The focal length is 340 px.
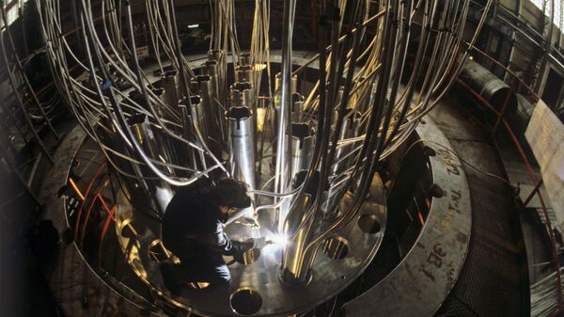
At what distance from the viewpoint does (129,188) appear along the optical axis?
3.47 metres

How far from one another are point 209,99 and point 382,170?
2.78m

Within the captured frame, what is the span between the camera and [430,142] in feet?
13.7

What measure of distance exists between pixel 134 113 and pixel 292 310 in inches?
90.4

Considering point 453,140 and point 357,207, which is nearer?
point 357,207

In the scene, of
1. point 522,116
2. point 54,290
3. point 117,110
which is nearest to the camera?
point 117,110

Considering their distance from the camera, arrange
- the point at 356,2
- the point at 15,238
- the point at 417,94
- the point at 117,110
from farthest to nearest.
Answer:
the point at 417,94
the point at 15,238
the point at 117,110
the point at 356,2

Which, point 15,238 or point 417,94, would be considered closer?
point 15,238

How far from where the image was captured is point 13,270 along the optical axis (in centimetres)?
326

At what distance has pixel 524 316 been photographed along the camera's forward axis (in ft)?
9.67

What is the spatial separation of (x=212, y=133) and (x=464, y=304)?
2995 mm

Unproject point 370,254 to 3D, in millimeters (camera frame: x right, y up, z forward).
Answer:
(830, -896, 3221)

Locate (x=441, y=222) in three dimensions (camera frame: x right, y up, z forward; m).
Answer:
(1.52, -0.61, 3.29)

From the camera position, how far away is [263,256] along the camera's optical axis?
129 inches

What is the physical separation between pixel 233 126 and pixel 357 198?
1.16 meters

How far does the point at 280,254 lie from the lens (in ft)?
10.7

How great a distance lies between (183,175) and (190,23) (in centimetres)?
389

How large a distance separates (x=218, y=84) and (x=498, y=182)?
335 centimetres

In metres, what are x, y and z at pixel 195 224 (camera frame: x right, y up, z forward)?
(-0.63, -0.48, 2.53)

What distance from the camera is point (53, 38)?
254 centimetres

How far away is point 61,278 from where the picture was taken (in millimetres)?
2912

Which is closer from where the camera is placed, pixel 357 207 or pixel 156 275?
pixel 357 207

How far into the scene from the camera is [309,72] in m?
5.93
